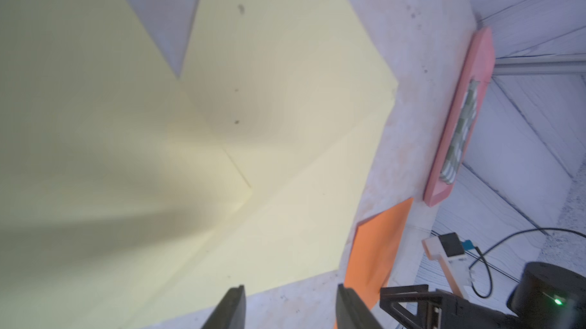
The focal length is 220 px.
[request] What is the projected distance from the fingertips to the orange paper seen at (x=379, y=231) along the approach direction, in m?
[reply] Around 0.163 meters to go.
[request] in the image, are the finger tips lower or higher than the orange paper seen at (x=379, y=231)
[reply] In the image, the finger tips appear lower than the orange paper seen at (x=379, y=231).
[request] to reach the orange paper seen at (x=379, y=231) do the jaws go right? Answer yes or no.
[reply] yes
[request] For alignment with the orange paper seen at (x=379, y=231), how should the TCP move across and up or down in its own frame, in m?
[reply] Go 0.127 meters right and 0.110 meters down.
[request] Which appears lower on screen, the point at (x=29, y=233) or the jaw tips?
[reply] The jaw tips are lower in the photo.
